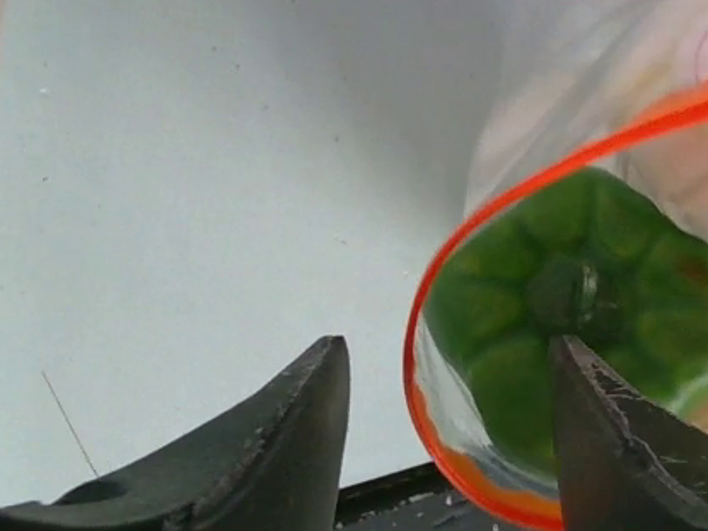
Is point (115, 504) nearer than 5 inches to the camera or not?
yep

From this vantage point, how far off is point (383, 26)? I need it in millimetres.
345 millimetres

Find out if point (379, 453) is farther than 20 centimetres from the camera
yep

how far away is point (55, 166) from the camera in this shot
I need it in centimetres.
27.6 centimetres

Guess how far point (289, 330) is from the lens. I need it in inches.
12.8 inches

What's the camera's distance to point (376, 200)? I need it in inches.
13.6 inches

